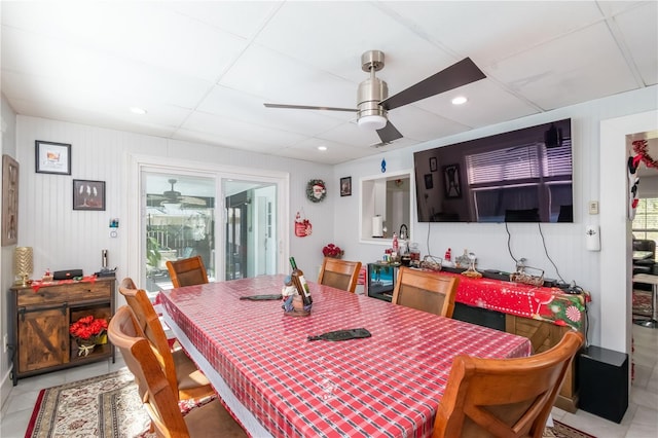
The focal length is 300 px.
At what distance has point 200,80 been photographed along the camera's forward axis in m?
2.18

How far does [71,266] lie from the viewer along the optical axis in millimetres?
3094

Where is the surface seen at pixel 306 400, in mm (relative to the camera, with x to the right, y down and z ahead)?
(-63, 518, 853)

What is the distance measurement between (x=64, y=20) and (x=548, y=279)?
3.91 meters

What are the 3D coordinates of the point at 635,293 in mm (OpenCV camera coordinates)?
(5942, 1443, 5789)

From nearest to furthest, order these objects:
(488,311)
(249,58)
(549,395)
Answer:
(549,395)
(249,58)
(488,311)

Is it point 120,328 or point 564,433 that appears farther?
point 564,433

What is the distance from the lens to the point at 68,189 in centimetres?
310

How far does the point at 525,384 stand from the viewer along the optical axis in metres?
0.73

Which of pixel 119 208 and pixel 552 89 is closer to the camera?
pixel 552 89

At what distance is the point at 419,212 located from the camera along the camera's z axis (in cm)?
371

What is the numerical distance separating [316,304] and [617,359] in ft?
7.45

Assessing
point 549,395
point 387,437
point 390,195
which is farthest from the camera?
point 390,195

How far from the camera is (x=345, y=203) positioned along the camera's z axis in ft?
16.3

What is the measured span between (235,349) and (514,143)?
9.60 feet

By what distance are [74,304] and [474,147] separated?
4.20 meters

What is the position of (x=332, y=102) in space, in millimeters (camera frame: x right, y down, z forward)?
(30, -979, 2508)

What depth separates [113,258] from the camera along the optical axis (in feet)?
10.9

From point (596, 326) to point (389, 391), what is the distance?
2568 mm

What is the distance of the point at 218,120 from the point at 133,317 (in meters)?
2.25

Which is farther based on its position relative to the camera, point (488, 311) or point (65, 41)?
point (488, 311)

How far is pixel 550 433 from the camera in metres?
2.01

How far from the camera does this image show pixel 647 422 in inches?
83.7
